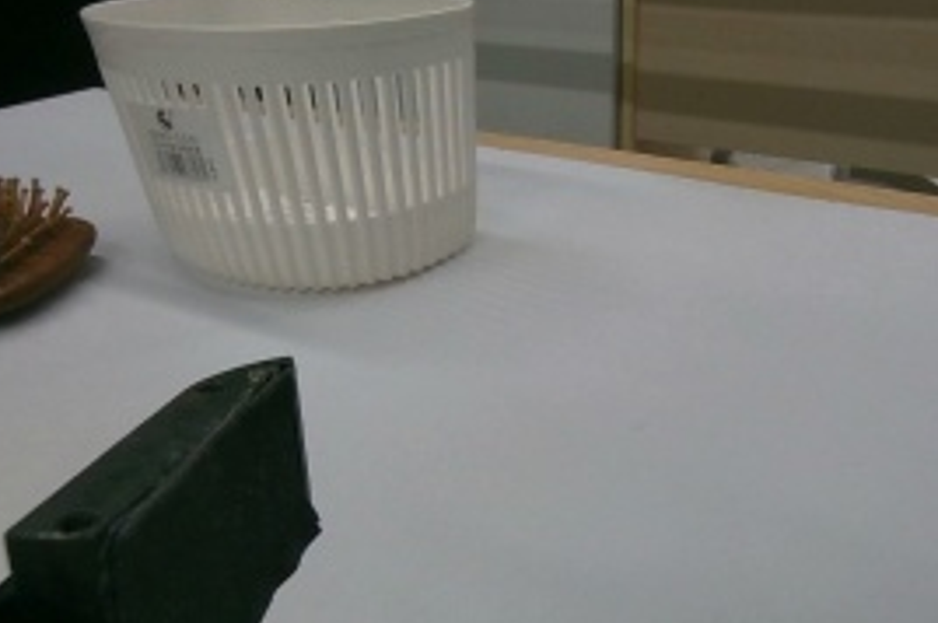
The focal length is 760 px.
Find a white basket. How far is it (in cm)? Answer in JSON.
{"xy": [292, 89], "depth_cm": 25.9}
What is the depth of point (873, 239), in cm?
34.8
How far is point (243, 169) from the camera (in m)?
0.27
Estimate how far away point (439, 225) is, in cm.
31.5
